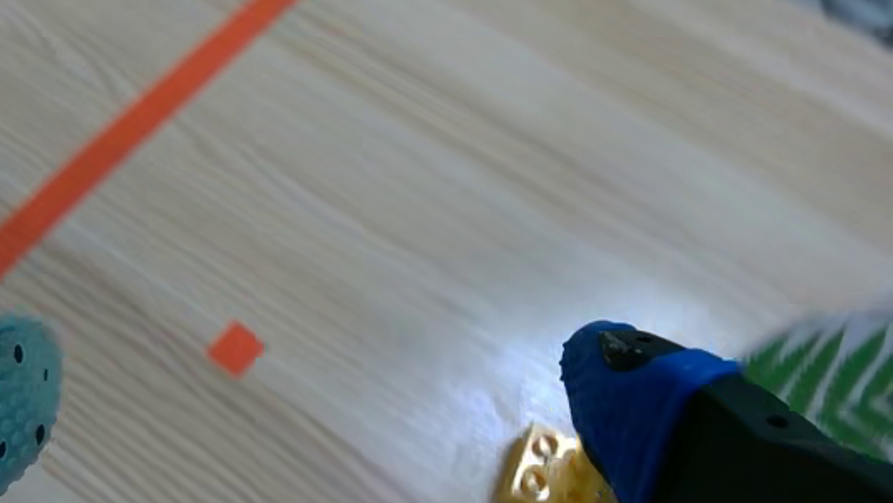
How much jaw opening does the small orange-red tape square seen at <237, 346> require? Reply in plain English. Around 20 mm, I'd say.
